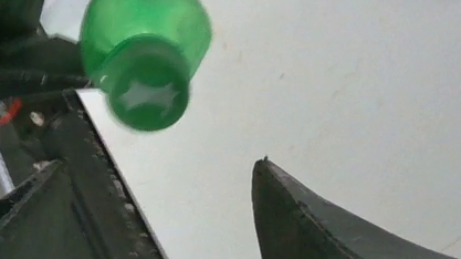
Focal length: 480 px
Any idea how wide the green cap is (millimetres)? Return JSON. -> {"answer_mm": 30}
